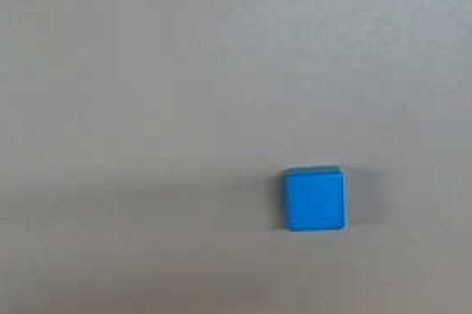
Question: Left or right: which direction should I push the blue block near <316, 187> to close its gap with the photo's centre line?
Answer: left

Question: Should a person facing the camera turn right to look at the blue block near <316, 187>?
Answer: no

